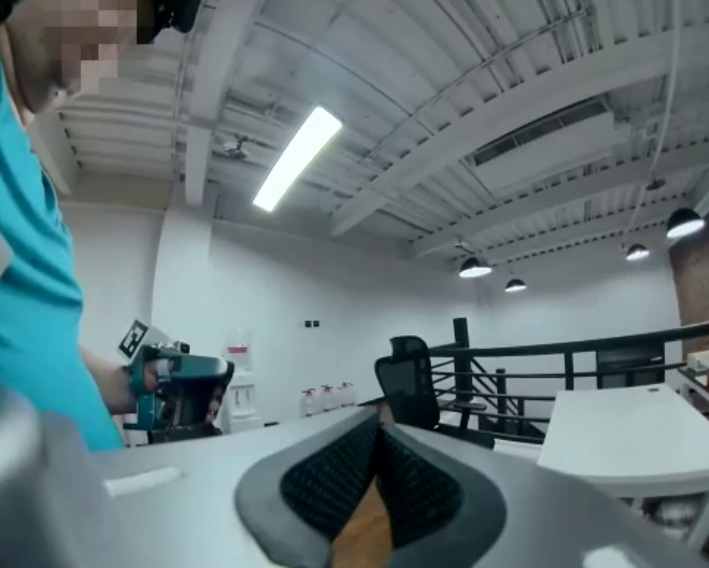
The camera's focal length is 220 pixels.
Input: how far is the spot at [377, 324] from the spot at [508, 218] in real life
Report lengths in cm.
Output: My estimate is 286.1cm.
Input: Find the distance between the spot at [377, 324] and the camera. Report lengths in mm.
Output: The depth is 3692mm.
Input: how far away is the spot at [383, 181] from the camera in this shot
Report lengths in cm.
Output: About 279.4cm from the camera.
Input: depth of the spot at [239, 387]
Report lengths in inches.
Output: 92.9in or so.
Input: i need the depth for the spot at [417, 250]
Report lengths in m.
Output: I'd say 4.414m.
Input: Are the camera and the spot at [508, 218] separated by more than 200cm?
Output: Yep.
